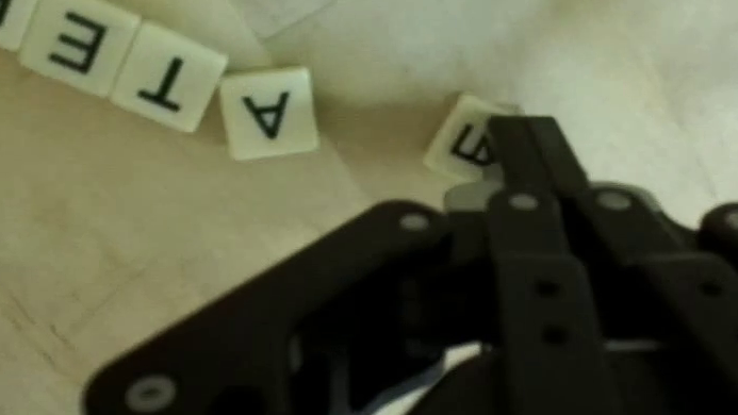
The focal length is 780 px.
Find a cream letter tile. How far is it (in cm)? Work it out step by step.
Pixel: (460, 133)
Edge pixels: (447, 176), (488, 101)
Apparent span = √((488 - 447)² + (176 - 101)²) = 85 px
True span ≈ 2.0 cm
Depth = focal length × true span / apparent span = 780 × 2.0 / 85 = 18.4 cm
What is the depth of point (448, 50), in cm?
16.7
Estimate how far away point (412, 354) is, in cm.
12.3
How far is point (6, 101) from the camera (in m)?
0.163
